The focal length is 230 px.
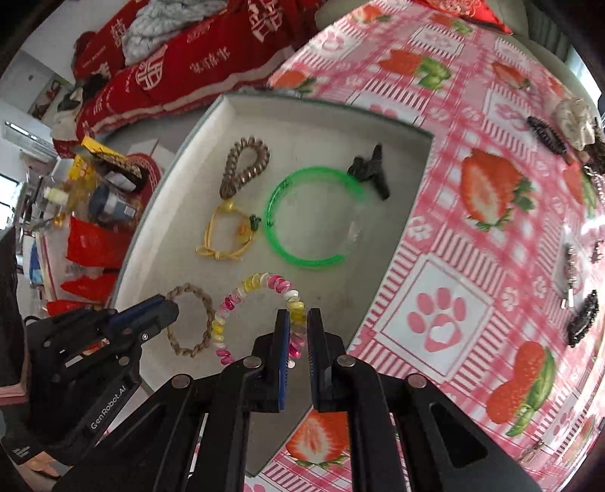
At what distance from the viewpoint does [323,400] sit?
6.6 cm

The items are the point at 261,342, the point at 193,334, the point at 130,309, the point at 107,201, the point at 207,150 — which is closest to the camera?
the point at 261,342

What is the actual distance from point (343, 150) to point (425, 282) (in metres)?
0.12

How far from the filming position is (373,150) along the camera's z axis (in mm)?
167

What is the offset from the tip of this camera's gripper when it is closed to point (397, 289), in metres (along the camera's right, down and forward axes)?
(0.070, -0.015, 0.022)

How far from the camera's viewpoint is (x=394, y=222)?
0.498 feet

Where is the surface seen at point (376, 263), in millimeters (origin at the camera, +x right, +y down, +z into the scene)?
(54, 4, 151)

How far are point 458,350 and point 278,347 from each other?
134mm

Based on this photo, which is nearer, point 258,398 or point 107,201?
point 258,398

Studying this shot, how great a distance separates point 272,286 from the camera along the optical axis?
134 mm

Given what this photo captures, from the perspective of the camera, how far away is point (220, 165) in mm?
211

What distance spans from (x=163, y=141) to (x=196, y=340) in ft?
4.48

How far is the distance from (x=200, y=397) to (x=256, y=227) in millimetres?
133

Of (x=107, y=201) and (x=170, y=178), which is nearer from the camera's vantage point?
(x=170, y=178)

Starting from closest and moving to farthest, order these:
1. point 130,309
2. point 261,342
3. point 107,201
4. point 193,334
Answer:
point 261,342 < point 130,309 < point 193,334 < point 107,201

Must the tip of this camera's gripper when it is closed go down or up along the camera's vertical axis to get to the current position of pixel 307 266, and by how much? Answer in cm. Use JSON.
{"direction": "up", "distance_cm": 3.1}

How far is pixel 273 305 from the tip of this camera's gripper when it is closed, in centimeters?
4.3

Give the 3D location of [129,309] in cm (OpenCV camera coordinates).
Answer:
(-12.3, 3.7, 13.6)

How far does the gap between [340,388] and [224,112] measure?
262 millimetres

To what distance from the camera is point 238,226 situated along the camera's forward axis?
0.610 ft

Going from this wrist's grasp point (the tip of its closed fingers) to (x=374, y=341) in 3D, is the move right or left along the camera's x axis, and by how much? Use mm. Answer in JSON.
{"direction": "right", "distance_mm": 53}

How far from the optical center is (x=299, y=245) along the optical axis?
0.559 feet

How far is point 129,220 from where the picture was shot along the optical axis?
498 millimetres

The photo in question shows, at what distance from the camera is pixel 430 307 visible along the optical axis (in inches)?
5.56

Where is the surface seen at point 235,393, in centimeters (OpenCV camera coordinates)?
(-1.9, 4.1, 6.1)

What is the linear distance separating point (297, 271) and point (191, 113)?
1.36 metres

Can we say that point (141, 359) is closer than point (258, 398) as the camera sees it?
No
